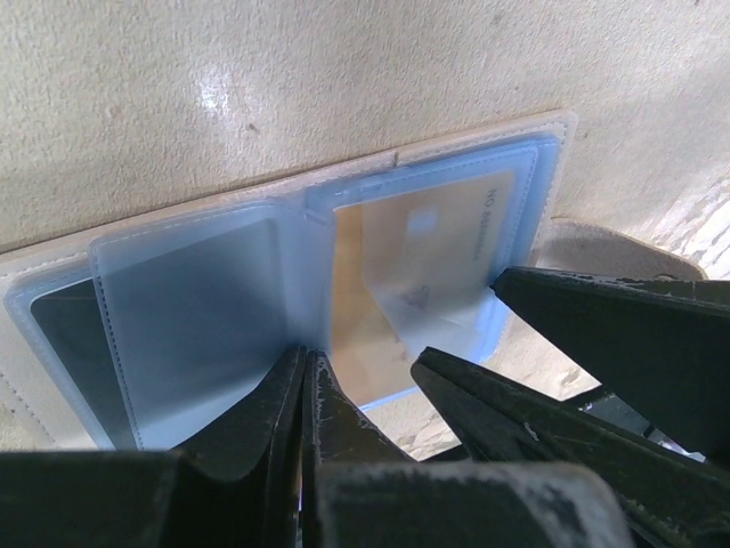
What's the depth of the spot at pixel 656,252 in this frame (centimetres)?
15.7 cm
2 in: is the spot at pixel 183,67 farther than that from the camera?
yes
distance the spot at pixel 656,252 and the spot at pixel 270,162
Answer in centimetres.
12.3 cm
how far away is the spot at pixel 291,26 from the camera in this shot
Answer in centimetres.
9.2 cm
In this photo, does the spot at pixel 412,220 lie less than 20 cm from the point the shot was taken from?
yes
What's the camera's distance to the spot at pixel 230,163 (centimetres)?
10.3 cm
